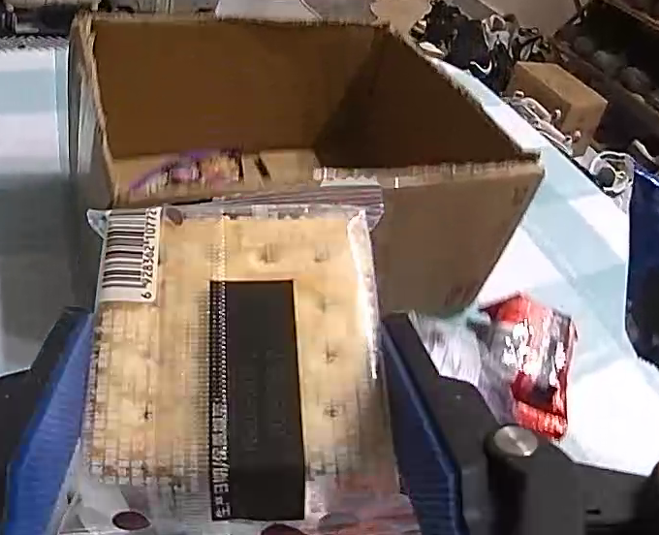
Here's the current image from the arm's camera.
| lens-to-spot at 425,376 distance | 104 mm |
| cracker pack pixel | 242,365 |
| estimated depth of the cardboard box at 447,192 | 263 mm |
